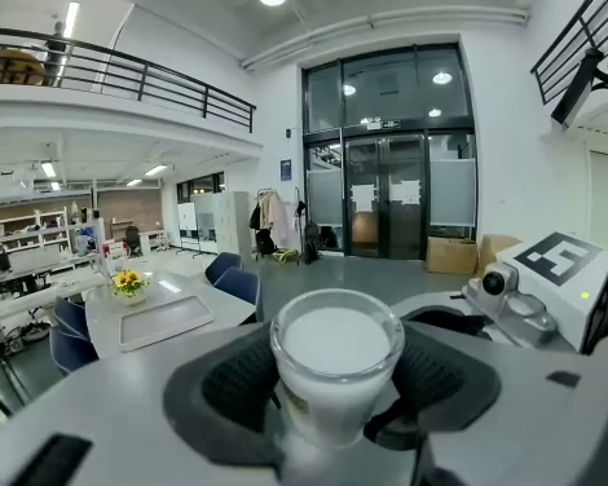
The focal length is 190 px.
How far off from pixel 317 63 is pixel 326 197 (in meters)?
3.34

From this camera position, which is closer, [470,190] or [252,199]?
[470,190]

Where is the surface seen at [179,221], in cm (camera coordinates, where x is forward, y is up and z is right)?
(641.0, 69.4, -439.9)

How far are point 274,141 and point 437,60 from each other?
4.06 metres

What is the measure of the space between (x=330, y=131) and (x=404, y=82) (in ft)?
6.27

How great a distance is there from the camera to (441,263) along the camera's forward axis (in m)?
2.80

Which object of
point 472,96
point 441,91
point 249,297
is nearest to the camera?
point 249,297

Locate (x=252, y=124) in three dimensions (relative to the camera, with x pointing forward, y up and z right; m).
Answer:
(4.476, 2.977, -1.376)

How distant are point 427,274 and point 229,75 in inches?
234.88

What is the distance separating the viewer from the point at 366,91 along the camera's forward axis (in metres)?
3.33

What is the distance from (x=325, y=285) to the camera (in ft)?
9.79

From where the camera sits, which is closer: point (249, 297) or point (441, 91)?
point (249, 297)

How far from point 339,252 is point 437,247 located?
6.881 ft

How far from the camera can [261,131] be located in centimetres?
438.4

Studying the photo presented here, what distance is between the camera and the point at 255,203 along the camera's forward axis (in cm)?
488.7

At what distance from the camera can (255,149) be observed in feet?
14.46

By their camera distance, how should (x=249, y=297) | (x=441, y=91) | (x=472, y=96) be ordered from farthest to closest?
(x=441, y=91)
(x=472, y=96)
(x=249, y=297)

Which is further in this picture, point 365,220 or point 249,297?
point 365,220

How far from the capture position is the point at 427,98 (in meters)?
2.77

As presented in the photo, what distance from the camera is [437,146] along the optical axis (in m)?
2.93

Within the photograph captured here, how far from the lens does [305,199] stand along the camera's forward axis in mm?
4393

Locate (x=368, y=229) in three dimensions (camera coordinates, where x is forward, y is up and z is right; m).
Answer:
(3.895, 0.279, 1.327)

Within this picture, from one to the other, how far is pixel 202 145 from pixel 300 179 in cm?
212.3
